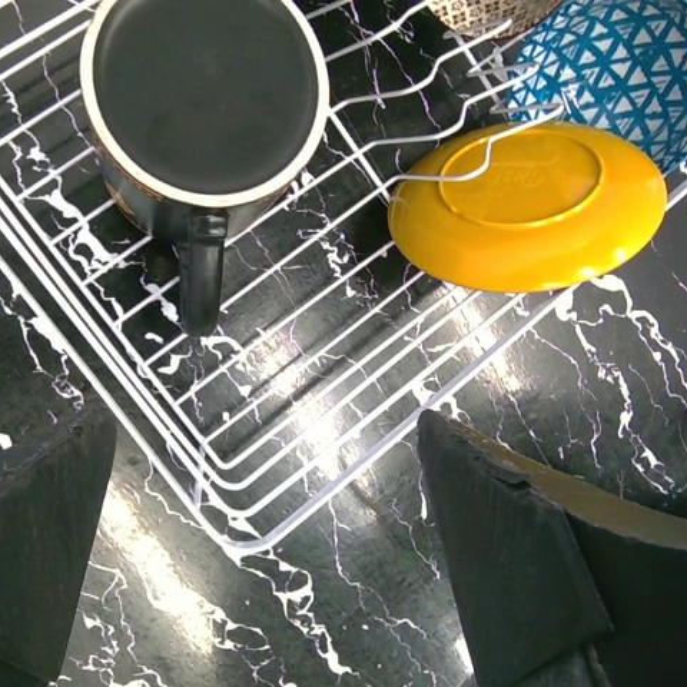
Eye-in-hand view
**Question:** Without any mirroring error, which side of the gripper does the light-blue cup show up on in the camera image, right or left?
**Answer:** right

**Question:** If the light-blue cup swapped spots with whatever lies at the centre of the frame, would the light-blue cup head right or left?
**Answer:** left

